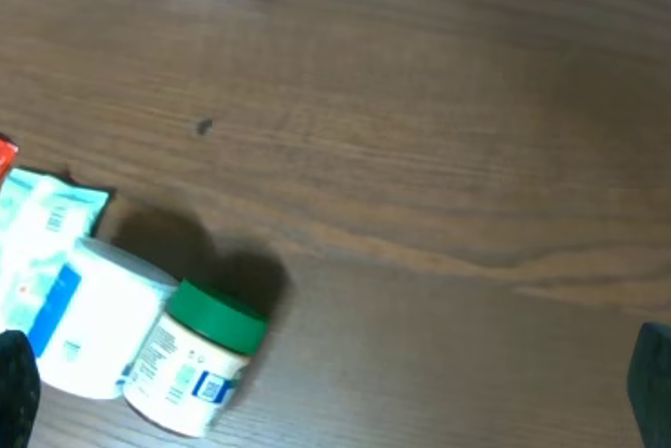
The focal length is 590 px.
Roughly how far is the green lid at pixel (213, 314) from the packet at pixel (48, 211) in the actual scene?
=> about 16.4 cm
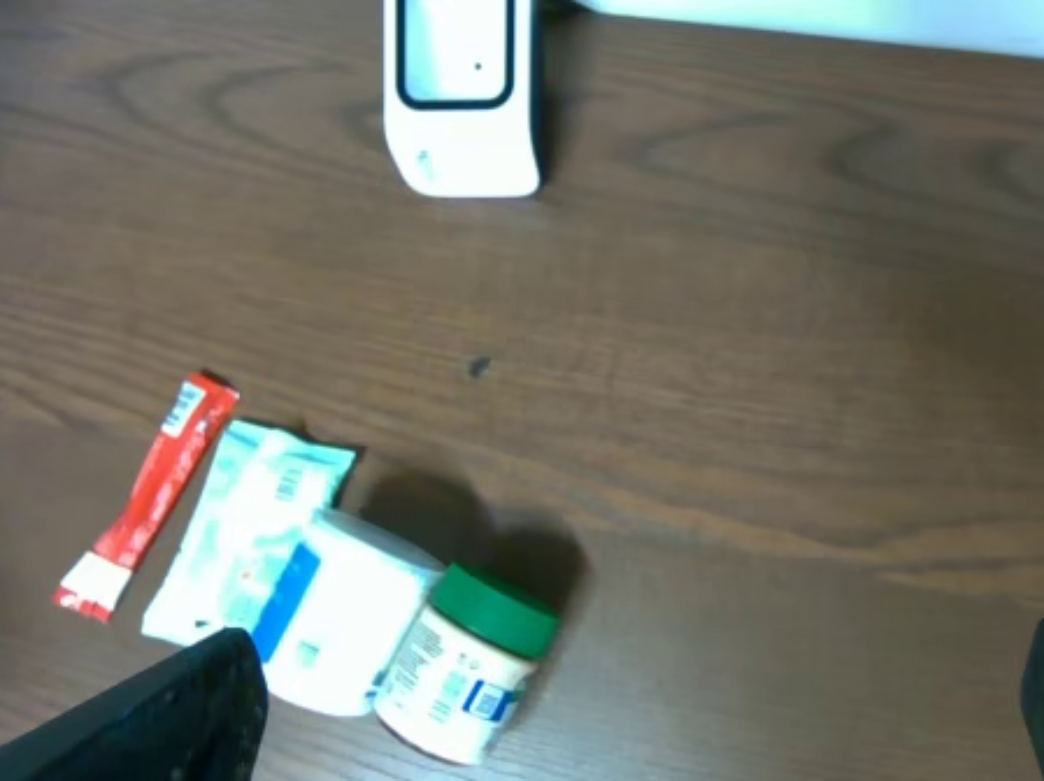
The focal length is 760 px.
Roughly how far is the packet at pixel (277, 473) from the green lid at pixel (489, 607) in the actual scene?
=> about 16.5 cm
